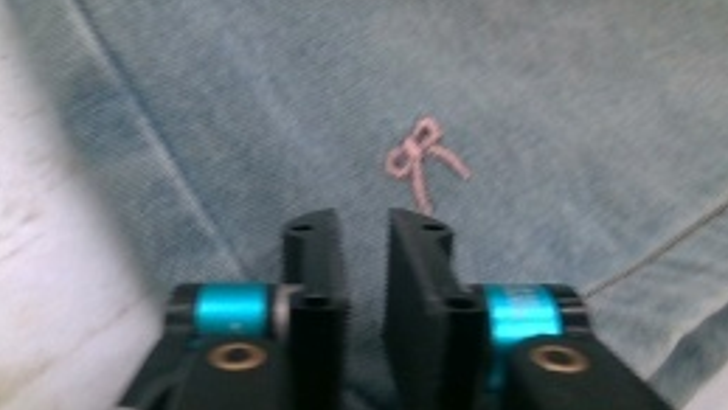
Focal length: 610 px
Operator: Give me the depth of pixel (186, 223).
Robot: 9.7 cm
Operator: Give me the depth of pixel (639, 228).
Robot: 11.6 cm
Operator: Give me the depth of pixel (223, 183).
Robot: 10.2 cm
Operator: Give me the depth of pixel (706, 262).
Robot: 11.4 cm
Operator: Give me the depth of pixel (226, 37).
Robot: 11.6 cm
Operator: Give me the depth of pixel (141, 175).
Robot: 10.0 cm
